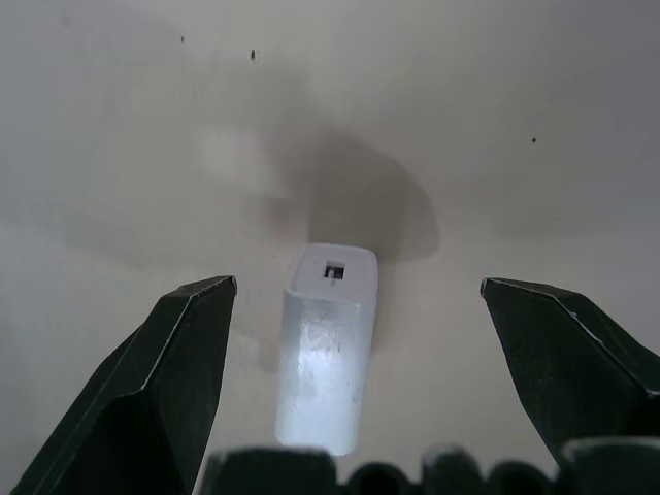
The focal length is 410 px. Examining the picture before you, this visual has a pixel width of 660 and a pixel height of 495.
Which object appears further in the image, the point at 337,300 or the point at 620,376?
the point at 337,300

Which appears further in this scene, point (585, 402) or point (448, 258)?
point (448, 258)

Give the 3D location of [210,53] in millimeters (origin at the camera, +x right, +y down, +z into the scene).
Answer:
(-30, -51, 107)

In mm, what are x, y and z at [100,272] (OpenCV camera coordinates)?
(-75, 9, 135)

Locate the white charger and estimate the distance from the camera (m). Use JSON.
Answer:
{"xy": [325, 350], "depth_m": 0.106}

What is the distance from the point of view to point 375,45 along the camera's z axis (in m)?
0.104

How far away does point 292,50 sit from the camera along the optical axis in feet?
0.346

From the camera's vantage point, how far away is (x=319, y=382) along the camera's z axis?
0.105 m

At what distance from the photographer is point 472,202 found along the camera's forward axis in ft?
0.386

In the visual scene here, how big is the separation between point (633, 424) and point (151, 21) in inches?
5.27

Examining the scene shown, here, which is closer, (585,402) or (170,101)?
(585,402)

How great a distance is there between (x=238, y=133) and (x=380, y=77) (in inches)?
1.63

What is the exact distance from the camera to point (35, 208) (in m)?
0.129

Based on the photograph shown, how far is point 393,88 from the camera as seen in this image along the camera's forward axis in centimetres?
10.7

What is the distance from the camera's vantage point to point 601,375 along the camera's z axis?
65 mm

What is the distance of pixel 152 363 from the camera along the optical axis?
0.204ft

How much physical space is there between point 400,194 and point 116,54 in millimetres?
87

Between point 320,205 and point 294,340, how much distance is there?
0.040 m
